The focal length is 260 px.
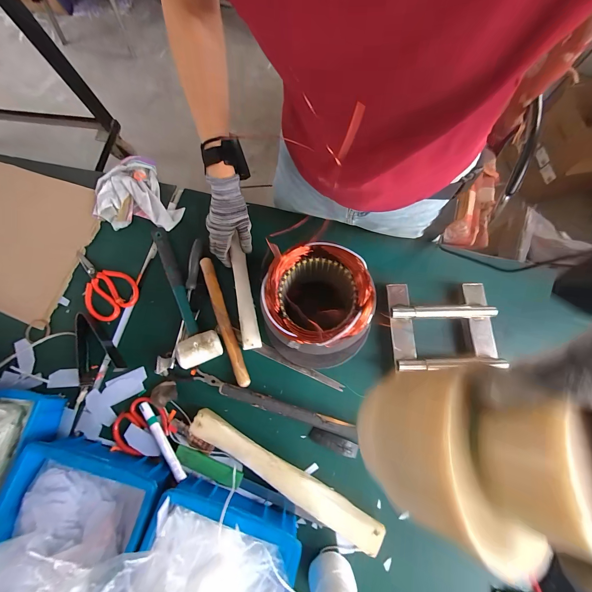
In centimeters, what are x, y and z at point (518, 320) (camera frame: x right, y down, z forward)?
(44.6, 4.9, 52.1)

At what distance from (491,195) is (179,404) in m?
1.01

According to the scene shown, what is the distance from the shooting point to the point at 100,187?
1.793 ft

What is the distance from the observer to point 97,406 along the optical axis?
1.485 ft

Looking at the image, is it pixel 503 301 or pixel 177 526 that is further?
pixel 503 301

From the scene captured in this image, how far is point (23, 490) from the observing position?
0.36 m

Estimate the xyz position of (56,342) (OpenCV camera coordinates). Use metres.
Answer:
(-0.430, 0.084, 0.465)

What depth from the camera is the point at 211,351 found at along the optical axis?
1.455 ft

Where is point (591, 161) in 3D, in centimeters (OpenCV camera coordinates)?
(126.6, -57.6, 111.0)

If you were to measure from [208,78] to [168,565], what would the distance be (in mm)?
623

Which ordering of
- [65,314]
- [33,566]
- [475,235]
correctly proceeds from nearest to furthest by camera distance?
[33,566] → [65,314] → [475,235]

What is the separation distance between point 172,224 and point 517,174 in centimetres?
88.0

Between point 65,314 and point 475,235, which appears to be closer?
point 65,314

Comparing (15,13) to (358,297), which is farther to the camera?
(15,13)

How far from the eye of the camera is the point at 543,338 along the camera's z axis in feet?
1.58

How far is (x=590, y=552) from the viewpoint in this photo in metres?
0.11

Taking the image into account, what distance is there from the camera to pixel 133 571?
0.28 m

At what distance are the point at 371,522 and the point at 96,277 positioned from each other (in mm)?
642

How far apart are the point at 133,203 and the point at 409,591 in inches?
33.85

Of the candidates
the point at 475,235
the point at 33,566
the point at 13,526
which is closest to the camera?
the point at 33,566

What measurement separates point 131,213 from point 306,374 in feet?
1.61

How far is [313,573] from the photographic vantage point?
38.3 centimetres

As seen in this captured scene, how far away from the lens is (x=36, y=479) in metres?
0.38
